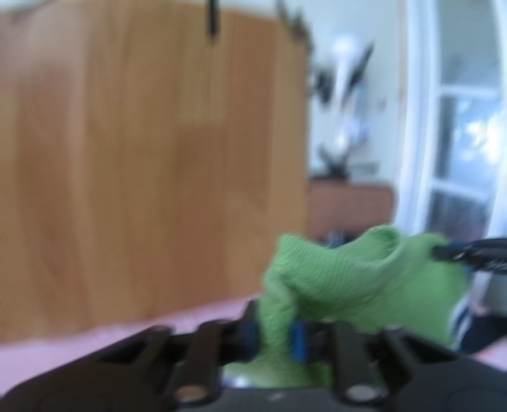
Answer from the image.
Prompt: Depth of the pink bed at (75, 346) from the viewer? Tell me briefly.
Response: 39.0 cm from the camera.

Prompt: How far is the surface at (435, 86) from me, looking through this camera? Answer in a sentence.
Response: It's roughly 70.7 cm from the lens.

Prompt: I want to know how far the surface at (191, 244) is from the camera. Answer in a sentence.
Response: Its depth is about 53.6 cm.

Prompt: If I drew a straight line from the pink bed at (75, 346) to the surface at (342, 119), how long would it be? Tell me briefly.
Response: Just about 70.7 cm.

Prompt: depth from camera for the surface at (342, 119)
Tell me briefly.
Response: Around 62.7 cm.

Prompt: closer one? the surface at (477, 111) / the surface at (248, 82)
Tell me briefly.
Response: The surface at (248, 82), I think.

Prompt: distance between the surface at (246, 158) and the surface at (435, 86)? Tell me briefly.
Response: Just about 64.0 cm.

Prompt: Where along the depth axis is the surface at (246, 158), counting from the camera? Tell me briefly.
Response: Looks like 55.6 cm.

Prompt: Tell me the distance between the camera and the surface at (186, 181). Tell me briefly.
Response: About 50.7 cm.

